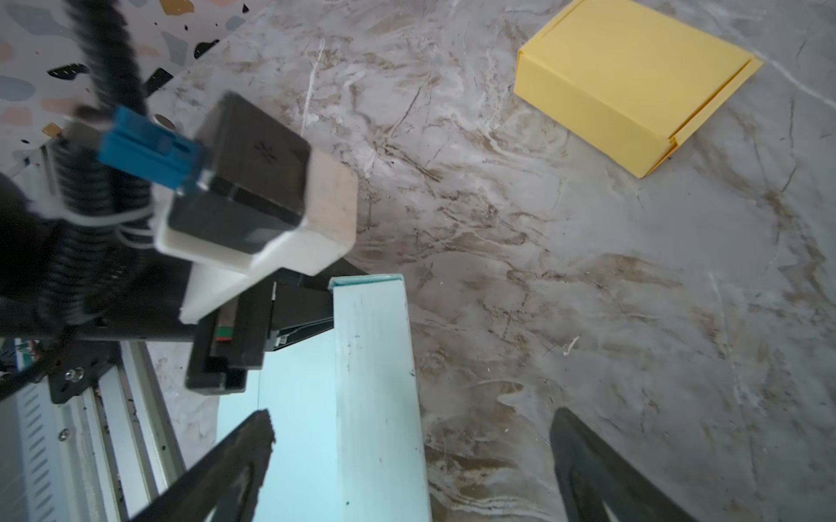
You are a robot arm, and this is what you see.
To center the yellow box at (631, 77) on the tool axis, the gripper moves 18.5 cm to the right and 10.3 cm up.
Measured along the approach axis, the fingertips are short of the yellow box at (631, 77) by 21.5 cm.
